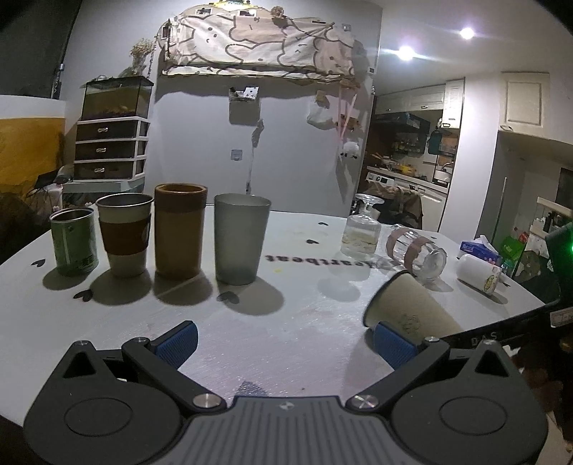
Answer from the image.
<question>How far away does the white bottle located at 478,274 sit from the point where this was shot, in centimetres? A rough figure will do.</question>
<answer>approx. 45 cm</answer>
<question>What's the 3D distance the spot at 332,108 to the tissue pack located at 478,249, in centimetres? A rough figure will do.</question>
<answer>approx. 101 cm</answer>
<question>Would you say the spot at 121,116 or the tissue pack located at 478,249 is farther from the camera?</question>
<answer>the spot at 121,116</answer>
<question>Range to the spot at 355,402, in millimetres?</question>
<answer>approx. 60 mm</answer>
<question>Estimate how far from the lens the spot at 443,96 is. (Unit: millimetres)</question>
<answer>approx. 1851 mm</answer>
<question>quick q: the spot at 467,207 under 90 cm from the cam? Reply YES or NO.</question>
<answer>NO</answer>
